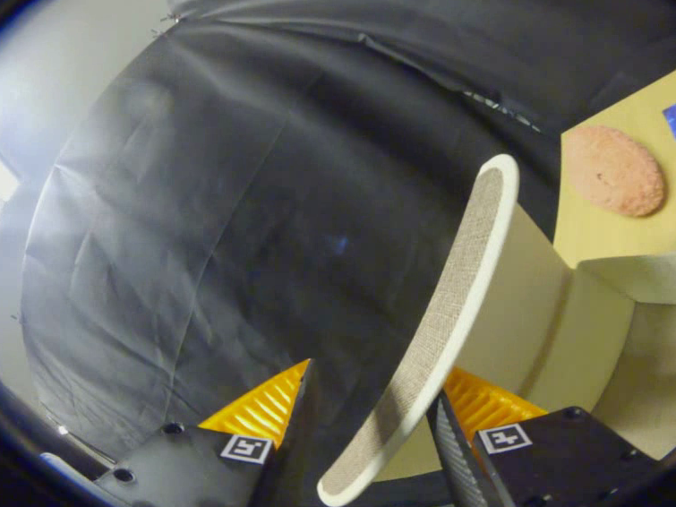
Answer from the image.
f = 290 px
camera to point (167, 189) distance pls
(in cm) approx. 60.7 centimeters
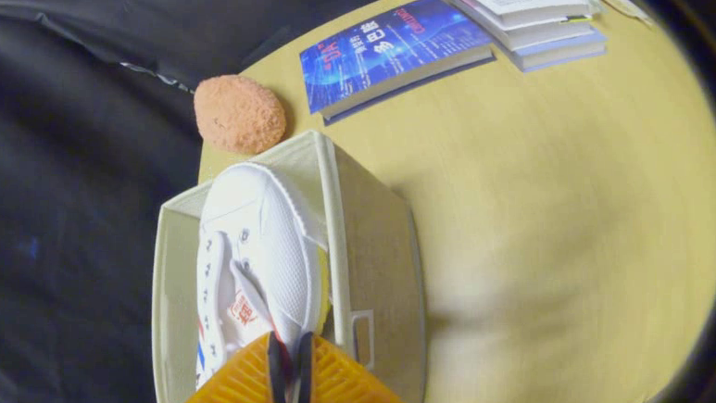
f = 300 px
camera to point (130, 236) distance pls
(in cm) approx. 48.1 centimeters
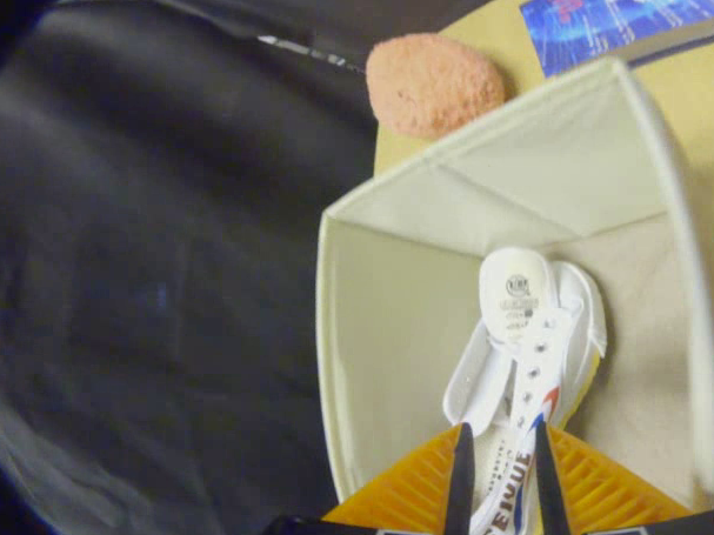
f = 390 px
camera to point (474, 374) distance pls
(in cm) approx. 23.4 centimeters
